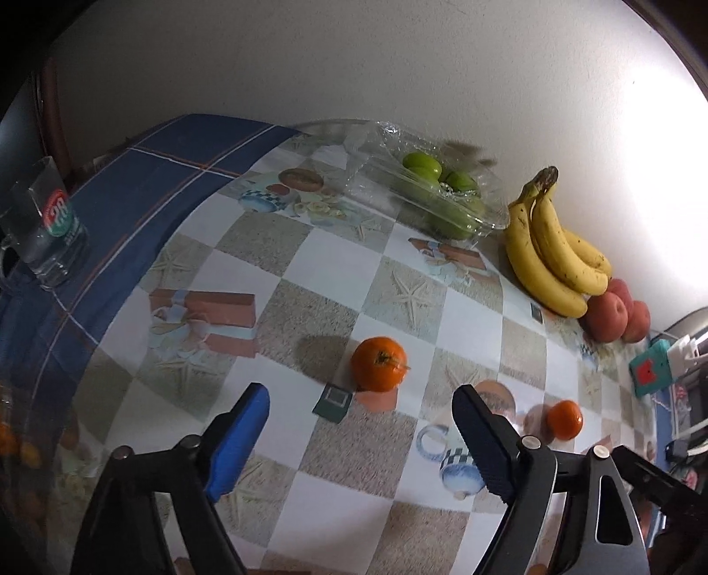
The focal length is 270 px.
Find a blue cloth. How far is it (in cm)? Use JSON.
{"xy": [146, 172], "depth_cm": 23.5}
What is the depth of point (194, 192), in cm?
23.4
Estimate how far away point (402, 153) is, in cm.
30.6
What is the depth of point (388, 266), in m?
0.235
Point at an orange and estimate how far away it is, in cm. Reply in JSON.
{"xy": [379, 368], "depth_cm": 16.2}
